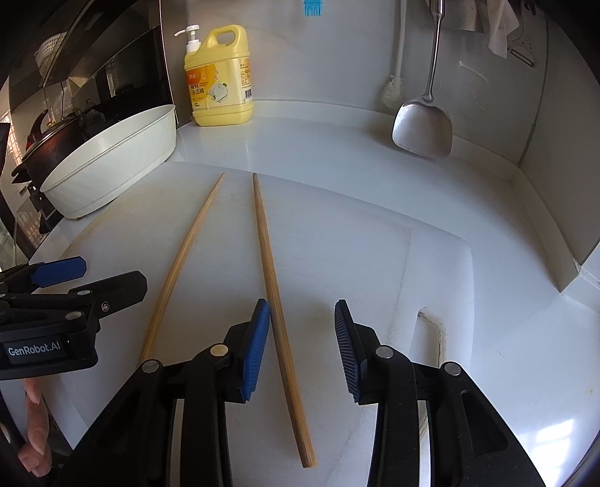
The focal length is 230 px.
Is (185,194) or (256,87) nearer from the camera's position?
(185,194)

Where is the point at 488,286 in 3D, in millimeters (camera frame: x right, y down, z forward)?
(160, 26, 149)

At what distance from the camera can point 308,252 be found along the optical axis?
0.161 meters

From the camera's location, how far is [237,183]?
0.221 metres

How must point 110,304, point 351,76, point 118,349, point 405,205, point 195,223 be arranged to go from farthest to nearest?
point 351,76 → point 405,205 → point 195,223 → point 118,349 → point 110,304

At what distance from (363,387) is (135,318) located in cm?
14.6

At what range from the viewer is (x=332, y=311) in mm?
132

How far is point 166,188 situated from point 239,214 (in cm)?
11.9

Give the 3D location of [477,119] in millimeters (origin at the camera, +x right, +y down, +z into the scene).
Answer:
(311, -241, 262)

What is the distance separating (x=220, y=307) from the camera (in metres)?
0.132

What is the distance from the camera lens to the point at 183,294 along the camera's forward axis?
0.137 metres

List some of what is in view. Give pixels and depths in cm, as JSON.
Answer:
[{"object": "steel spatula", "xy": [424, 120], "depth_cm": 25.7}, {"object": "white brush", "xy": [394, 86], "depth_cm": 28.5}, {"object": "white counter", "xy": [300, 142], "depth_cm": 31.1}, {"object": "darker chopstick", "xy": [278, 311], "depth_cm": 13.0}]

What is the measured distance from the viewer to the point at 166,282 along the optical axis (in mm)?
142

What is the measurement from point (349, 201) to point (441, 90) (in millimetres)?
308

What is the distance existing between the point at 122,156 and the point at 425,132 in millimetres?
414

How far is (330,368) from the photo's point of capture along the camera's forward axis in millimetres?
110

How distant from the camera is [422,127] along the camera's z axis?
26.4 centimetres

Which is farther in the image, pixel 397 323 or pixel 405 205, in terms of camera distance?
pixel 405 205
